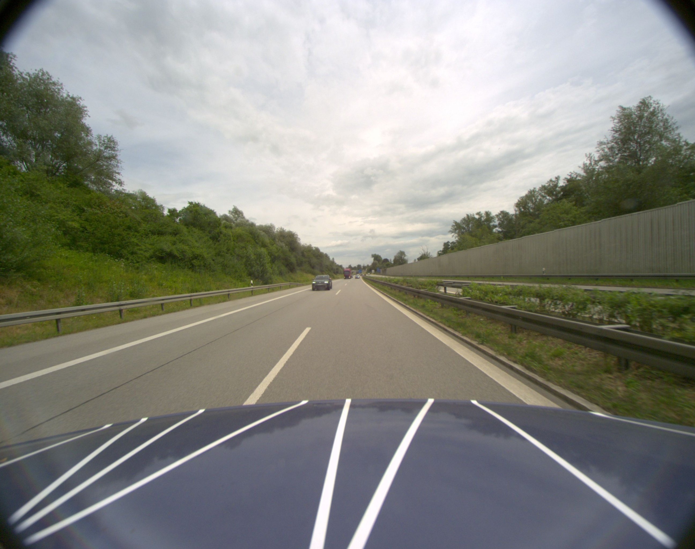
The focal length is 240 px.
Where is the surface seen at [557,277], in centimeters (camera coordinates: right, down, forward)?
(1686, -2, 1967)

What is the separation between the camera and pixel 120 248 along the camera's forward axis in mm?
17788

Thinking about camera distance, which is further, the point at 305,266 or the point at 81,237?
the point at 305,266

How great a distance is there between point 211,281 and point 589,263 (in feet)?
108

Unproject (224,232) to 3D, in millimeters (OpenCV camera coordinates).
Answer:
(-15789, -5688, 30876)

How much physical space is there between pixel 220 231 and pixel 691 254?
39334 millimetres

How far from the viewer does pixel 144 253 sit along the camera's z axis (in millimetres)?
19120

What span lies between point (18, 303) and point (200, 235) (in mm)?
19466

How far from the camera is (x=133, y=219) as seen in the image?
753 inches

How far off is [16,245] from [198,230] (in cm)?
2064

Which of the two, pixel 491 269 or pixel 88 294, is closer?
pixel 88 294

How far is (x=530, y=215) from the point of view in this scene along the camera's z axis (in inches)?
3004

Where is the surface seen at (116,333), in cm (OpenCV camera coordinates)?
(-753, 181, 791)

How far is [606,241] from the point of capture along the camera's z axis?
17.5 meters

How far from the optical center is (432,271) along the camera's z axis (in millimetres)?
53888

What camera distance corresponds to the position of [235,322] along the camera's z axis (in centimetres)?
904

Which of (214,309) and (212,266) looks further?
(212,266)

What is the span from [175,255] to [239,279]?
28.1 ft

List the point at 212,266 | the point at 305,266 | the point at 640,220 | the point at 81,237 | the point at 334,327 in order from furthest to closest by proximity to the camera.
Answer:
the point at 305,266 → the point at 212,266 → the point at 81,237 → the point at 640,220 → the point at 334,327

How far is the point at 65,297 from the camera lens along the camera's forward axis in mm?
11770

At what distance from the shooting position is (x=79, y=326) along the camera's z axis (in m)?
10.1

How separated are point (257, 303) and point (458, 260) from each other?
36109 millimetres

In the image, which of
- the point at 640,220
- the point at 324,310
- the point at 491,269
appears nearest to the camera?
the point at 324,310
